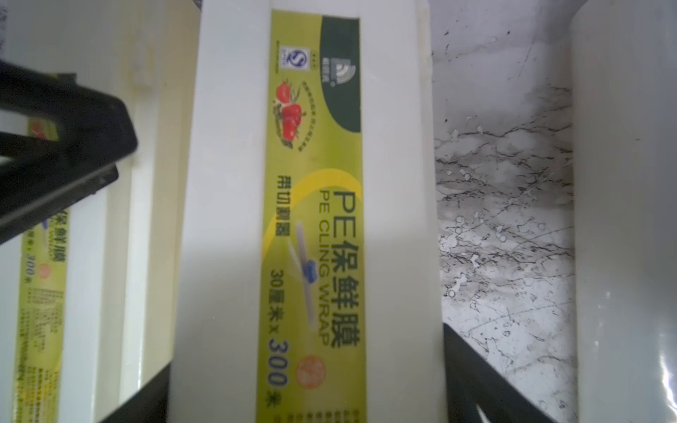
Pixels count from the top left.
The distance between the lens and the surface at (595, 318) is 0.170 m.
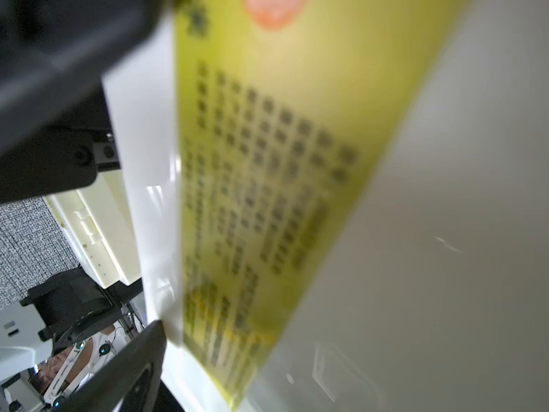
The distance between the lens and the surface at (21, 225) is 0.547 m.
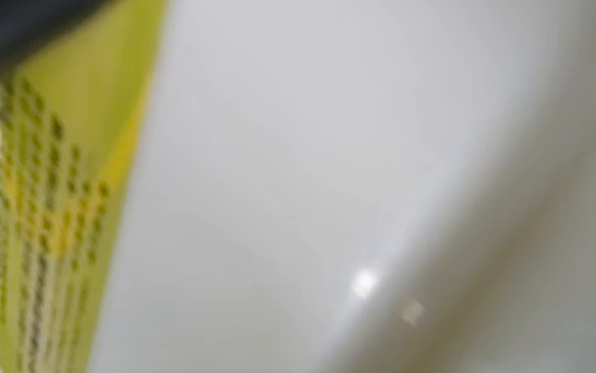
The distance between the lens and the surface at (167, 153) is 0.046 m.
